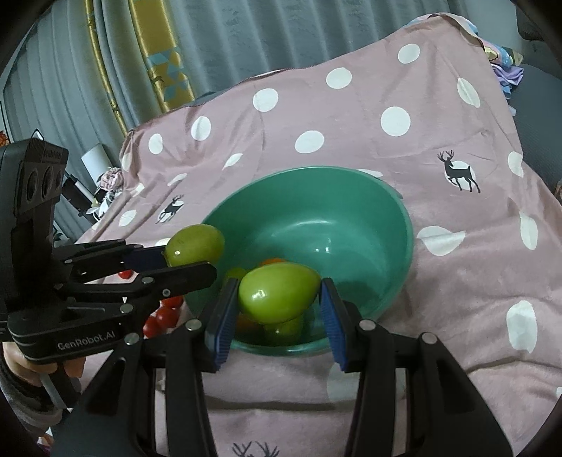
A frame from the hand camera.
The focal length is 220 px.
Is the distance from the camera to the surface at (228, 100) smaller than the distance from the camera to the surface at (149, 69)? -> yes
If I'm looking through this camera, how far away is the surface at (226, 109)? Say it as you would aloud. -> fifty-one centimetres
From where the camera stands, is the surface at (337, 330) or the surface at (168, 137) closer? -> the surface at (337, 330)
What's the camera's distance to the surface at (317, 72)? Say it as you would aloud. -> forty-four centimetres
What's the distance from my viewpoint to the surface at (227, 179)? Say it as you would aloud. -> forty-six centimetres
